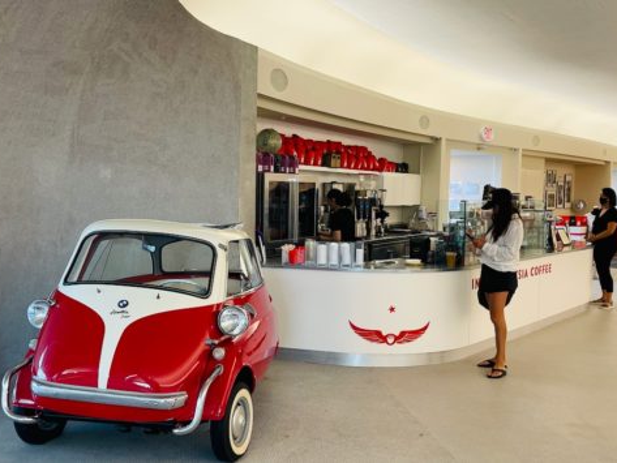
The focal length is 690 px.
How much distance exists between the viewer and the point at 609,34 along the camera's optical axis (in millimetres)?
7437

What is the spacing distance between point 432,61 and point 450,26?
2250 millimetres

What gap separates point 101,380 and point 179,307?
568mm

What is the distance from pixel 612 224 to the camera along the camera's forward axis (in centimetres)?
892

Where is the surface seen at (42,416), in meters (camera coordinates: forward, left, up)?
(3.50, 1.36, -0.95)

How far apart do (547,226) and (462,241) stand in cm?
238

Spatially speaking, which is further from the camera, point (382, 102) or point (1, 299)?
point (382, 102)

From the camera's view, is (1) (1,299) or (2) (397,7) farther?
(2) (397,7)

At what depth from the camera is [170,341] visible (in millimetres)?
3563

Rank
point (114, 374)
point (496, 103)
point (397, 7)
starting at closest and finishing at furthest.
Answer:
1. point (114, 374)
2. point (397, 7)
3. point (496, 103)

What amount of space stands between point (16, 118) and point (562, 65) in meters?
7.45

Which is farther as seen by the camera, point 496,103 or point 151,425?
point 496,103

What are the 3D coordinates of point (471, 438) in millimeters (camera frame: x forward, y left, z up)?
(4165, -976, -1243)

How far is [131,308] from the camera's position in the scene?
3665 millimetres

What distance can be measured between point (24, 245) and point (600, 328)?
6171 millimetres

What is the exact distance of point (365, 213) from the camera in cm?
837

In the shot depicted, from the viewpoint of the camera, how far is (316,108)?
7648mm

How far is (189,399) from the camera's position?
11.4ft

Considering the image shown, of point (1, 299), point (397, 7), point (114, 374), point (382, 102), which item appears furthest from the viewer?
point (382, 102)

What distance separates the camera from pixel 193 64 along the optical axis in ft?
19.0

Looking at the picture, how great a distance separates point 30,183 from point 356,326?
280cm

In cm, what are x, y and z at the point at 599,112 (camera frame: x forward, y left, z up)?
(1474, -614, 251)

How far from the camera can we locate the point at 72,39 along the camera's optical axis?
15.5 ft
